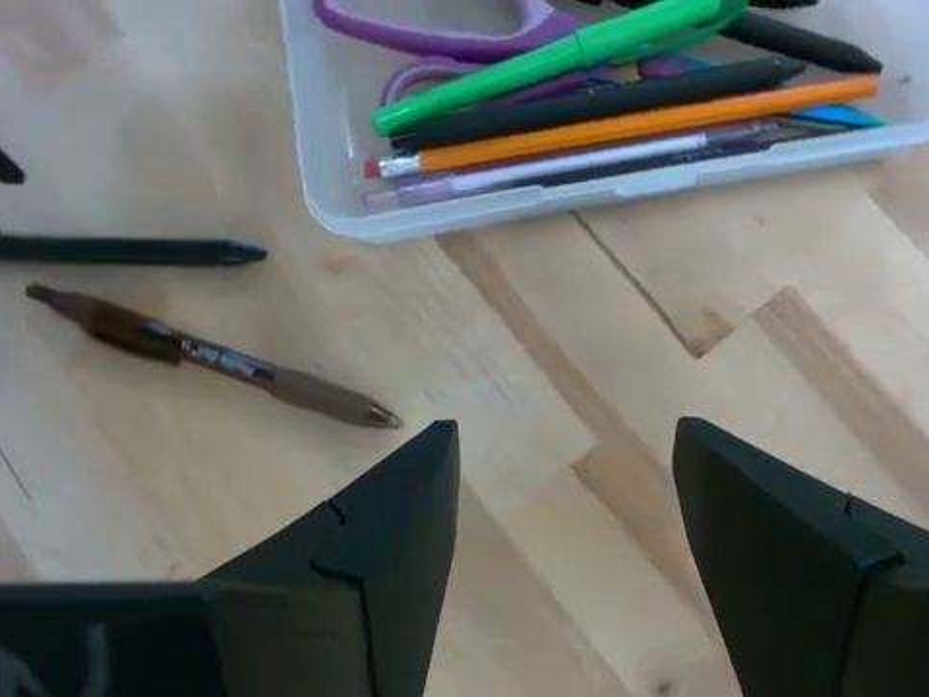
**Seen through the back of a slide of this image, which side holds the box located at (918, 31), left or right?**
left

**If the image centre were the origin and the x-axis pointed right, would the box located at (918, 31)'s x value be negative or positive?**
positive

